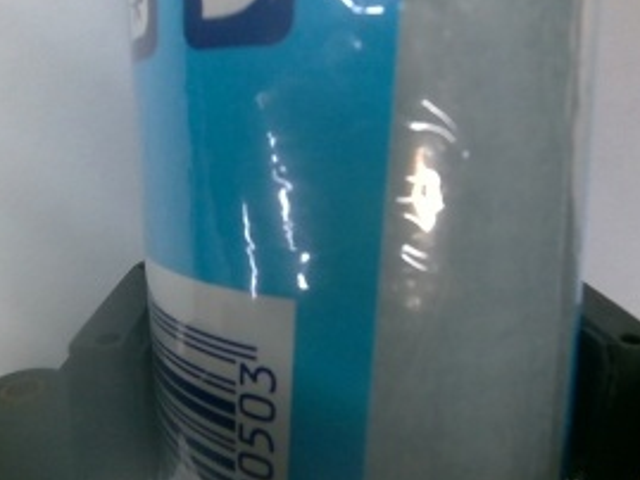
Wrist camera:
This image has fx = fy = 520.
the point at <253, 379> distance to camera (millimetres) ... 61
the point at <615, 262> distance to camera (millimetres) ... 115
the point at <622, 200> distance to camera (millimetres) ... 113
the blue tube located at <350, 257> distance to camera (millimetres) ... 59
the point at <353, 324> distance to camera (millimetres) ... 60
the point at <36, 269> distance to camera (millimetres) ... 98
